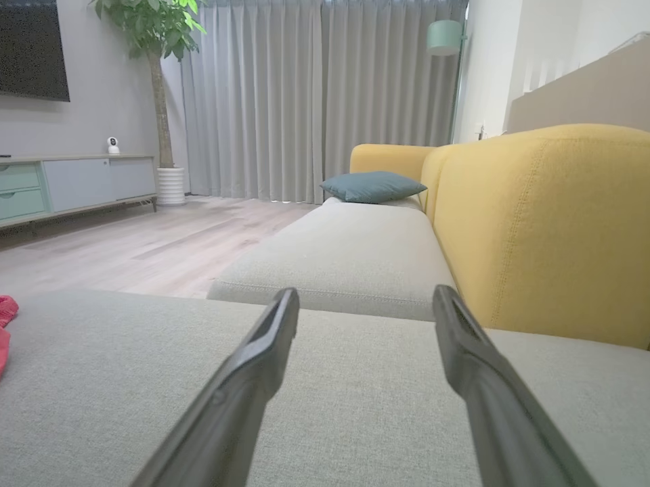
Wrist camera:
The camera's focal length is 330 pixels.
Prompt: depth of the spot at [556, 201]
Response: About 0.49 m from the camera.

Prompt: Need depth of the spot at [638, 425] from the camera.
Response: The camera is 0.26 m from the spot at [638, 425].

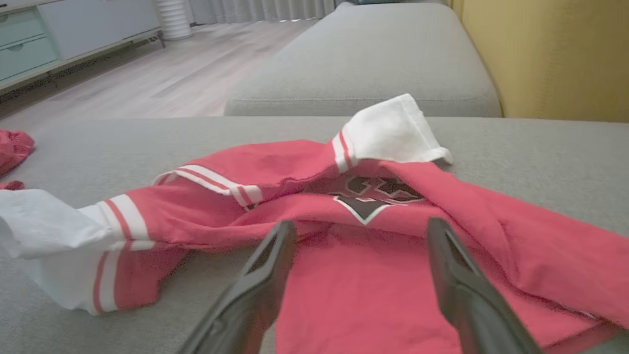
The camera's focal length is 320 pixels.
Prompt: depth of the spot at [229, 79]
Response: About 2.02 m from the camera.

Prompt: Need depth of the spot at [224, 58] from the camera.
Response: The camera is 2.49 m from the spot at [224, 58].

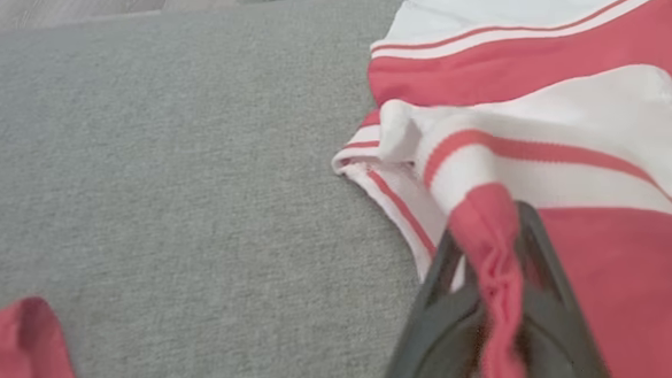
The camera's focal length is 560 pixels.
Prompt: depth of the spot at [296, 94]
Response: About 0.25 m from the camera.

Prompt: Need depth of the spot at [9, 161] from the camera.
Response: The camera is 0.25 m from the spot at [9, 161].

